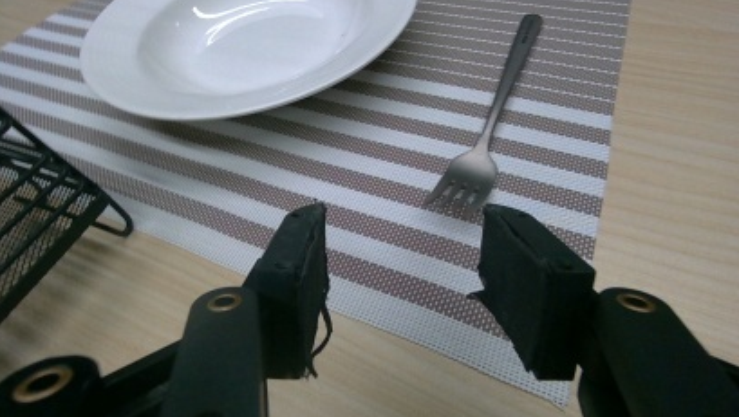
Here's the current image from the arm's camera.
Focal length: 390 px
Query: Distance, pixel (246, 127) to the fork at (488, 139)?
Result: 138 mm
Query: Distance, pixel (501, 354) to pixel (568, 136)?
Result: 120 mm
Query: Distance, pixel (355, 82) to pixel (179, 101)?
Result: 102 mm
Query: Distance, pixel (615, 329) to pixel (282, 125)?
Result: 203 mm
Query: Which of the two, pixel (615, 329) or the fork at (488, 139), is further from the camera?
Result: the fork at (488, 139)
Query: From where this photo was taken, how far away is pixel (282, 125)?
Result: 230 mm
